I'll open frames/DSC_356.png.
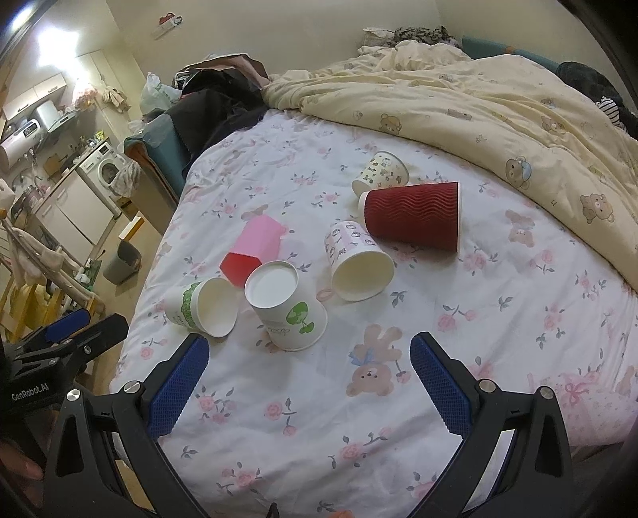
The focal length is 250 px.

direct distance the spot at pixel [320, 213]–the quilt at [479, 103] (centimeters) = 47.2
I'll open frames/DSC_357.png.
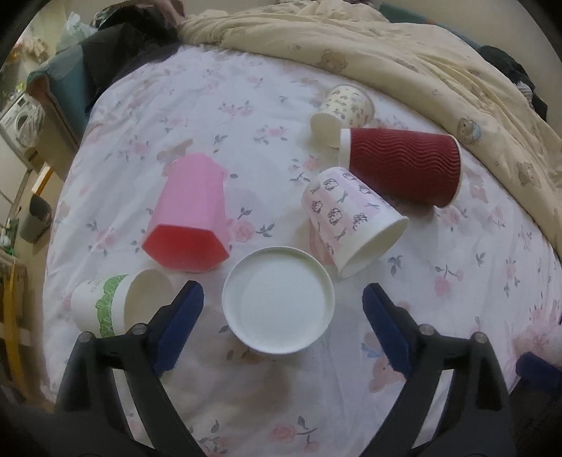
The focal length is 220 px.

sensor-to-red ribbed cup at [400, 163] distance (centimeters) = 17.5
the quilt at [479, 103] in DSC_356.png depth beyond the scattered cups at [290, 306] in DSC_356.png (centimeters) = 15.7
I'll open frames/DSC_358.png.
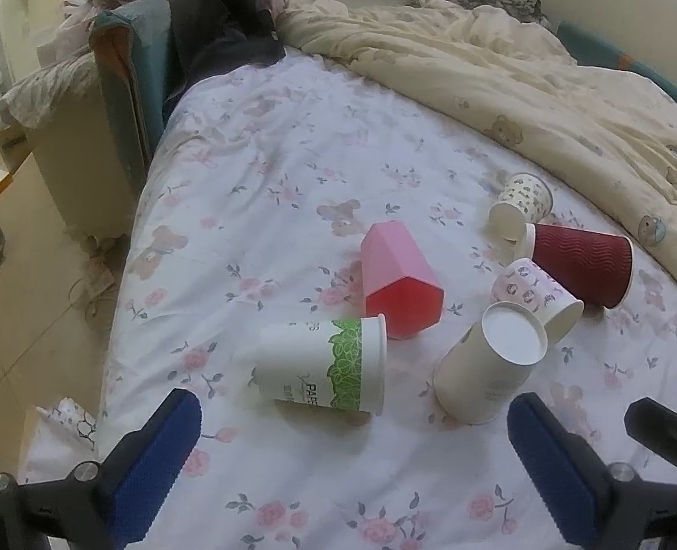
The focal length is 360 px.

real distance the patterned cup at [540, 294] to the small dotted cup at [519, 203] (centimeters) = 14.5
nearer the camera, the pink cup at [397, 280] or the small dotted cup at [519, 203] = pink cup
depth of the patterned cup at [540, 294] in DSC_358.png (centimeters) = 27.6
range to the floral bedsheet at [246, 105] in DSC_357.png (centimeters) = 29.6
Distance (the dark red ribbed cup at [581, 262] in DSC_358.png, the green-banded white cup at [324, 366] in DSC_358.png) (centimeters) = 28.4
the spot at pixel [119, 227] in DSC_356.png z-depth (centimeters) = 194.4
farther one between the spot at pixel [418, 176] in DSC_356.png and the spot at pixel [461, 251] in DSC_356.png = spot at pixel [418, 176] in DSC_356.png
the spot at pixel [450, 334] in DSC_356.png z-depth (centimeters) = 21.3
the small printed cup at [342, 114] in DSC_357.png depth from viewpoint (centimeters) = 21.7
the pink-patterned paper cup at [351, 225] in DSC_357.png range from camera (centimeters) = 13.8
